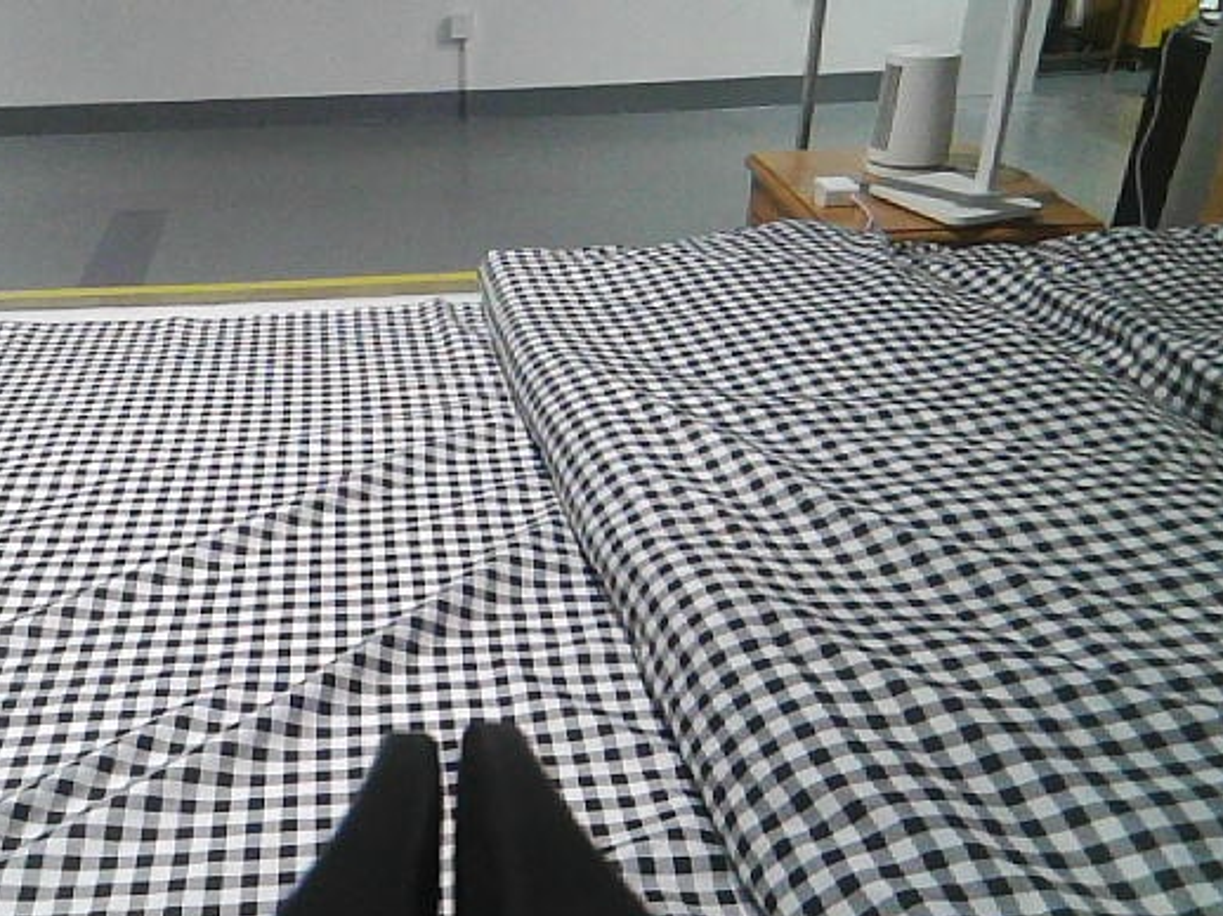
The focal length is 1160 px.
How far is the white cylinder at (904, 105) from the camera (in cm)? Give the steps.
Actual size: about 11.8 cm
Edges: (878, 100), (952, 115)
Size in pixels = sqrt((952 - 878)^2 + (115 - 100)^2) = 76 px
Distance = focal length * actual size / size in pixels = 1160 * 11.8 / 76 = 180.1 cm
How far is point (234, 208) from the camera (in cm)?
387.1
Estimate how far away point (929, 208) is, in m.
1.757
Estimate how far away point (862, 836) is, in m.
0.590
